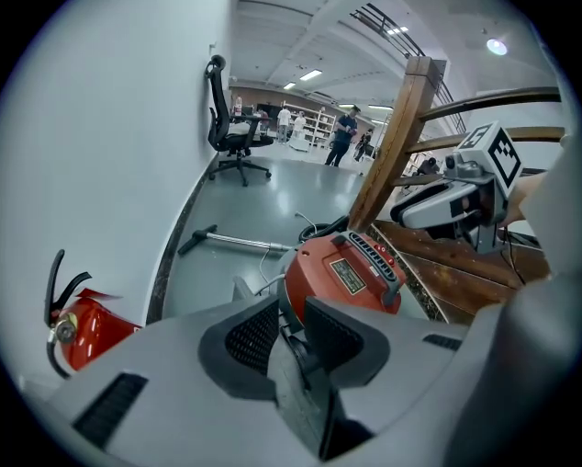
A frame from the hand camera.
farther from camera: the vacuum cleaner seen at x=344, y=272 than the spot at pixel x=234, y=196?

No

